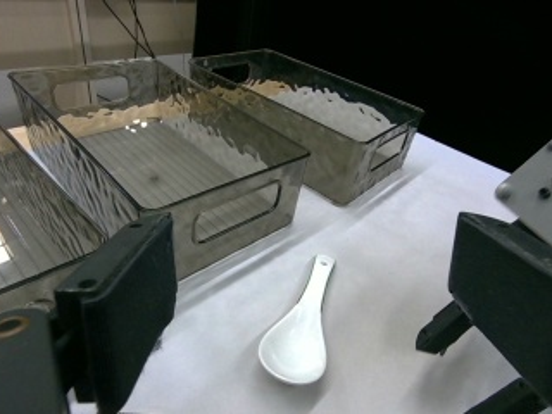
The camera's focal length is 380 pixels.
the spoon located at (299, 337) range from camera (cm): 25
estimated depth of pixel (100, 73) (cm): 41
pixel (163, 112) depth (from camera) (cm): 48
